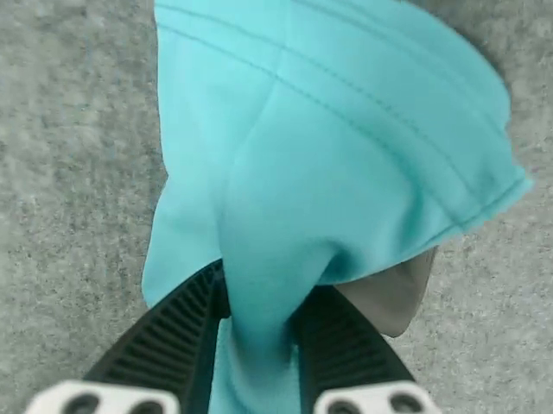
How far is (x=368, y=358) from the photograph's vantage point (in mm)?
88

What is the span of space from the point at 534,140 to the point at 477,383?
17.5cm

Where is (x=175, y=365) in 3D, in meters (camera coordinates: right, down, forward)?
(-0.024, 0.035, 0.085)

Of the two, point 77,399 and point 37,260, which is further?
point 37,260

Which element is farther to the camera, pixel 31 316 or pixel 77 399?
pixel 31 316

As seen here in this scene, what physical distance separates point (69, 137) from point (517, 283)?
0.29 metres

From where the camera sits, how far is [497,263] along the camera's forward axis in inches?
10.03

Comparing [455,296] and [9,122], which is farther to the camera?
[455,296]

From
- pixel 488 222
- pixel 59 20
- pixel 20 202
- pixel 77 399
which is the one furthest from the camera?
pixel 488 222

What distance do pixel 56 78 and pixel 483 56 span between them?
0.23m

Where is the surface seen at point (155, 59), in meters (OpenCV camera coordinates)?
(-0.065, -0.075, 0.198)

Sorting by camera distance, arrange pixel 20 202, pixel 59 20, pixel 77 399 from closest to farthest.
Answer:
pixel 77 399 < pixel 59 20 < pixel 20 202

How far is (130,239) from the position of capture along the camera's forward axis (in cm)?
22.2

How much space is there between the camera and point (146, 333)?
0.09m

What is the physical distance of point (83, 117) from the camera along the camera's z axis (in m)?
0.20

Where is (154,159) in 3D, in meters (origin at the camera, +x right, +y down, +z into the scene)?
(-0.071, -0.026, 0.211)

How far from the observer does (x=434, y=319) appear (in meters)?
0.26

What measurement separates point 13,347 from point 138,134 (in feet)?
0.50

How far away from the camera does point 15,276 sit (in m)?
0.22

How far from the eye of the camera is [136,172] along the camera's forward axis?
21.2cm

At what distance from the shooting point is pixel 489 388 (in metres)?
0.28

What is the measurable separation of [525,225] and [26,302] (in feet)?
1.01

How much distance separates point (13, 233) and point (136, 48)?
0.399 feet
